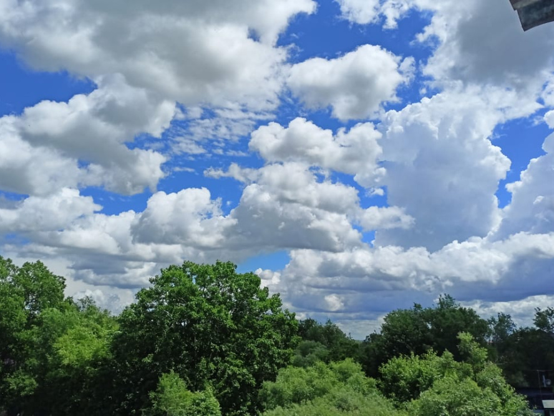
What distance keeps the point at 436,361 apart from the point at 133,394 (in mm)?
22406

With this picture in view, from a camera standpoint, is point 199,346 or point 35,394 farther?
point 35,394

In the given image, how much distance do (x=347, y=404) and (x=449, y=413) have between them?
17.9 feet

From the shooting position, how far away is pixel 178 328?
115 feet

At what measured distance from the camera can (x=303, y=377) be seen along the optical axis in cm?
2899

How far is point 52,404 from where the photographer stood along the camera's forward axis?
4154 cm

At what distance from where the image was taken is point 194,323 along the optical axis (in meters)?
34.6

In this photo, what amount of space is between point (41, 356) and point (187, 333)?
633 inches

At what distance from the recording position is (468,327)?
57106mm

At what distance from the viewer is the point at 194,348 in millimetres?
34804

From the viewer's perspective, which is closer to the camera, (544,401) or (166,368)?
(166,368)

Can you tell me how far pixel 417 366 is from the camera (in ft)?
113

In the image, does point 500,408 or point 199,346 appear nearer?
point 500,408

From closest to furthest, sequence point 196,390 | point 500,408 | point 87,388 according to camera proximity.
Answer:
point 500,408
point 196,390
point 87,388

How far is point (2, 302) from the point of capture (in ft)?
137

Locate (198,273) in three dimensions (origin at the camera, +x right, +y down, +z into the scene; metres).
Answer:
(-6.03, 5.05, 36.25)

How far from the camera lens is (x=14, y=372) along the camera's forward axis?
139 feet

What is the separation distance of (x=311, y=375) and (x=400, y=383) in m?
8.20

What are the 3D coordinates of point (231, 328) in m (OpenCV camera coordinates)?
(-3.43, 8.90, 35.20)

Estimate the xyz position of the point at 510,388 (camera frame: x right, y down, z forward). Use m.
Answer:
(11.21, 8.67, 23.75)

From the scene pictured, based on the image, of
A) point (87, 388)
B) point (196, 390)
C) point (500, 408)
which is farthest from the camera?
point (87, 388)

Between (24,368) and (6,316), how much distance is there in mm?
5138

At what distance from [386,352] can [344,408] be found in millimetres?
36970
